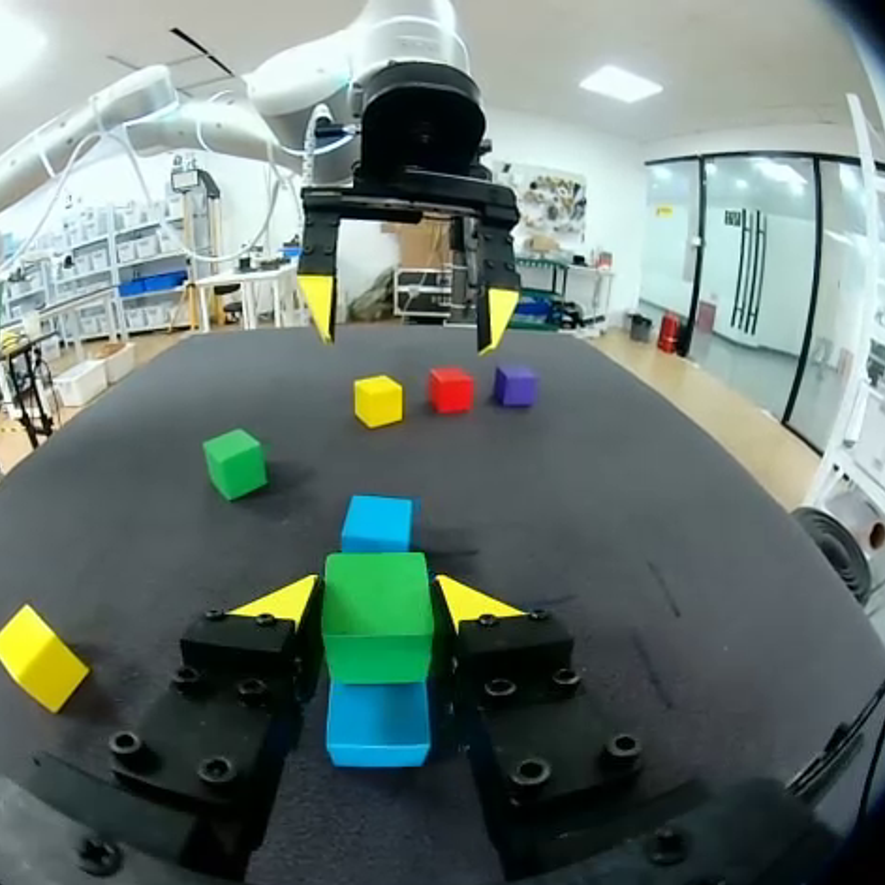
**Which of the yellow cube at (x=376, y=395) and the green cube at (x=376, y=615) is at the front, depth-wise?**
The closer one is the green cube.

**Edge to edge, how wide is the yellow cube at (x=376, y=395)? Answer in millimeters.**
Roughly 38 millimeters.

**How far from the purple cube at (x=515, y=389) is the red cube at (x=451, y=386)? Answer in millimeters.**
Close to 65 millimeters.

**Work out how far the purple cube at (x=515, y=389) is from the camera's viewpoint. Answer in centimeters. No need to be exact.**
It's roughly 35 centimeters from the lens.

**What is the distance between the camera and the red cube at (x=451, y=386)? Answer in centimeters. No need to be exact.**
It's roughly 34 centimeters from the lens.

